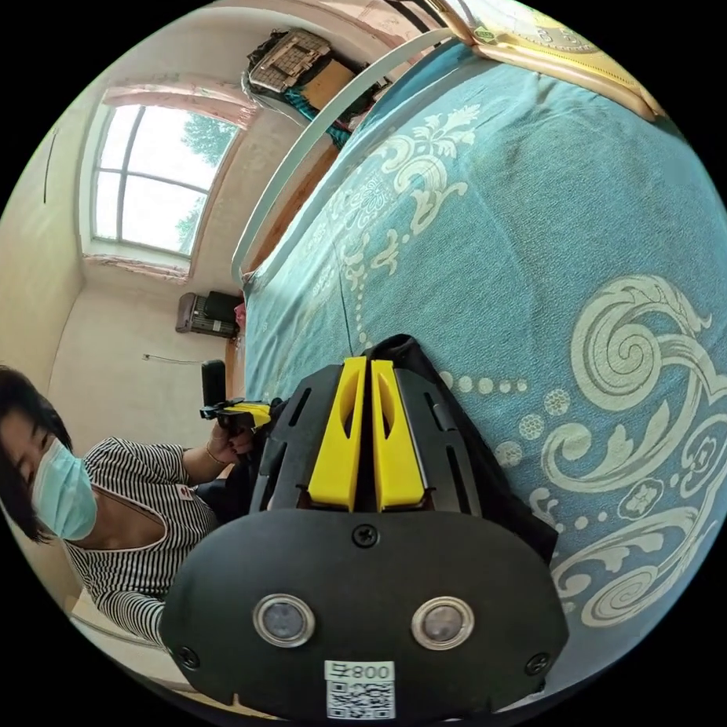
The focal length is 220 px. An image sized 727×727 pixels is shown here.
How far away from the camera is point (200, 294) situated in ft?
9.71

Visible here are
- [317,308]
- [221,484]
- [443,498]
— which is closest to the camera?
[443,498]

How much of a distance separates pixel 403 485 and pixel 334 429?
32mm

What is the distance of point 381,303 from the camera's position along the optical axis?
0.671ft

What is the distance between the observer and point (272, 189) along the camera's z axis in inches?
14.11

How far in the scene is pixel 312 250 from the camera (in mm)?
333

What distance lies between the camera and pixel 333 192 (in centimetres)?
31.6

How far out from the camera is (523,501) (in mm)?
95

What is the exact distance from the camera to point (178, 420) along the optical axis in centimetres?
254.8

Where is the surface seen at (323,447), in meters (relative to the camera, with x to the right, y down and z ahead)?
(-0.014, 0.029, 0.071)

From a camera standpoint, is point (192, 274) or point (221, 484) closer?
point (221, 484)

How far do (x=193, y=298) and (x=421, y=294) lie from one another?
12.989ft

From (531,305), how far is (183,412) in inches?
152.83

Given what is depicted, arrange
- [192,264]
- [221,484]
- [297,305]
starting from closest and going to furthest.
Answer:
[297,305] → [221,484] → [192,264]

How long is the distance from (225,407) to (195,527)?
0.36 meters

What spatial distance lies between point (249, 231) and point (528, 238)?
1.841 feet

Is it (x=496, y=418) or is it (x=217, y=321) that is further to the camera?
(x=217, y=321)

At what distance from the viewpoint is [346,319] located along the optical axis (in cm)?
24.3

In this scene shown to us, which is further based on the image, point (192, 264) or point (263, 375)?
point (192, 264)

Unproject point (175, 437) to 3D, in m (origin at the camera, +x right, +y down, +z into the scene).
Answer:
(-2.810, 1.098, 2.445)

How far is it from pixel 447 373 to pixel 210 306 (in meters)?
3.80

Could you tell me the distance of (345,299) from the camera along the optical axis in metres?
0.25

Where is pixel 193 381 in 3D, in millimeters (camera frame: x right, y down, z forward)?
(-2675, 269, 2842)
